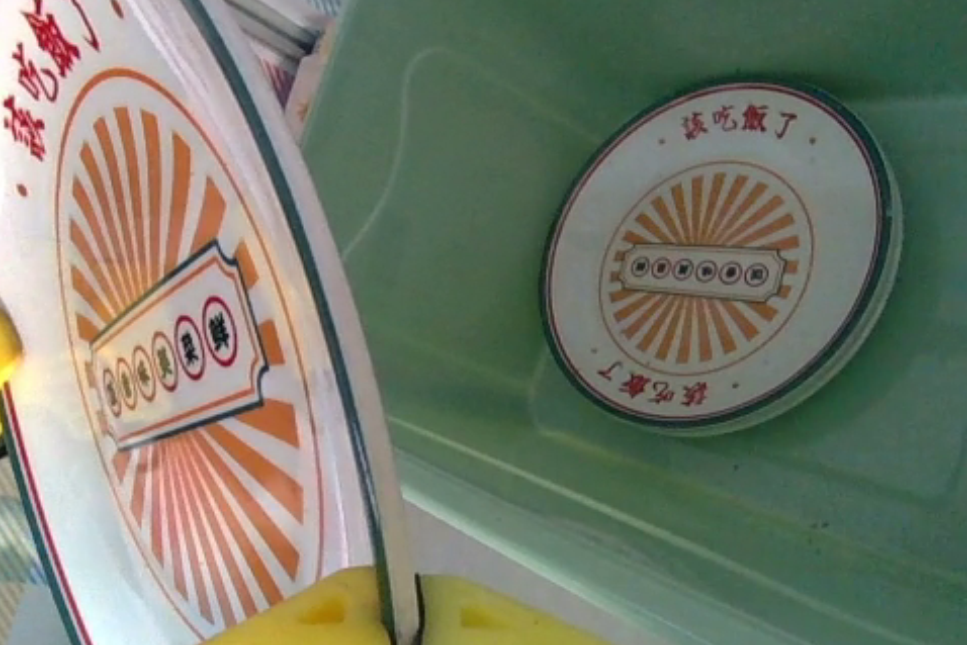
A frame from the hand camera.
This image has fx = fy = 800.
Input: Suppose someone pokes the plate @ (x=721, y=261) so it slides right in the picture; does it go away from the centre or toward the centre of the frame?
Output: Away from the centre
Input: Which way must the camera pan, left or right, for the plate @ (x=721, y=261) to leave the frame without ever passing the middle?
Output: Left
